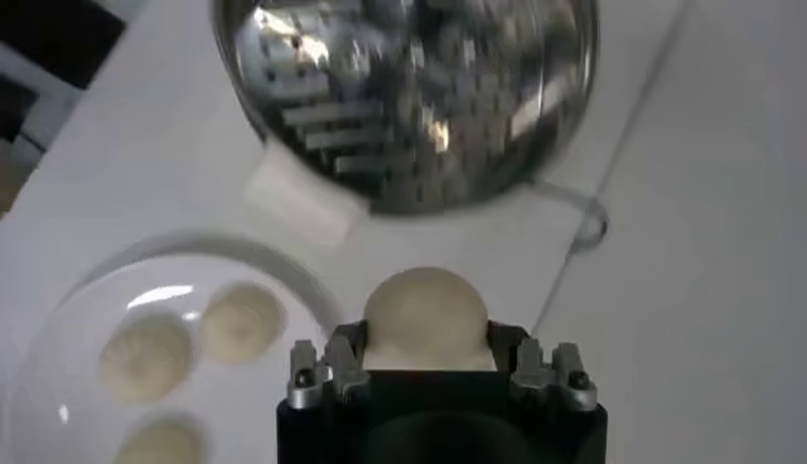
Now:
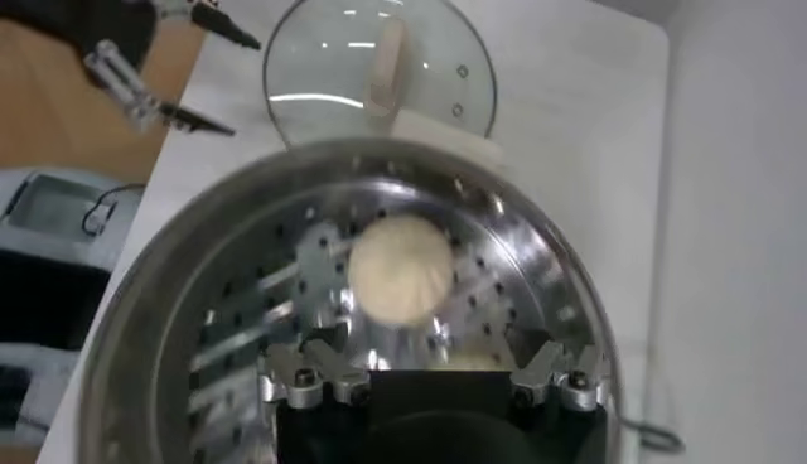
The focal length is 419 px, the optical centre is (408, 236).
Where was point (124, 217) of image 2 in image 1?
out of view
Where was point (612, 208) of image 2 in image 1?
[612, 80]
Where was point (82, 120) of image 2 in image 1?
out of view
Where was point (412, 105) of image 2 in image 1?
out of view
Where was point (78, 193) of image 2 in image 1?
out of view
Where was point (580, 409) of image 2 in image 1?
on the gripper
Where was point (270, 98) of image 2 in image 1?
out of view
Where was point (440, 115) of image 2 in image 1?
out of view
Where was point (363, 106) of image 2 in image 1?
out of view
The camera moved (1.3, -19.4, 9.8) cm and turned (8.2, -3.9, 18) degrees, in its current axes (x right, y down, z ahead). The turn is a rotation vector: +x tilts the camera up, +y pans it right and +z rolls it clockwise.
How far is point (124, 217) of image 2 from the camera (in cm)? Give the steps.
In image 1: out of view, so can't triangulate
Depth ≈ 93.7 cm
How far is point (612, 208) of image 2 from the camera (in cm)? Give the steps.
In image 1: (612, 80)
Lens distortion: small
Corrected for the turn = (612, 80) rotated by (-8.2, 3.9, -18) degrees = (588, 83)
Parallax in y = 83 − 208 = -125 px
Pixels from centre = 83 − 236 = -153 px
Depth = (focal length × move down − pixels from centre × move ahead) / parallax = (419 × (-19.4) − (-153) × 9.8) / (-125) = (-8128.6 − (-1499.4)) / (-125) = -6629.2 / (-125) = 53.0 cm
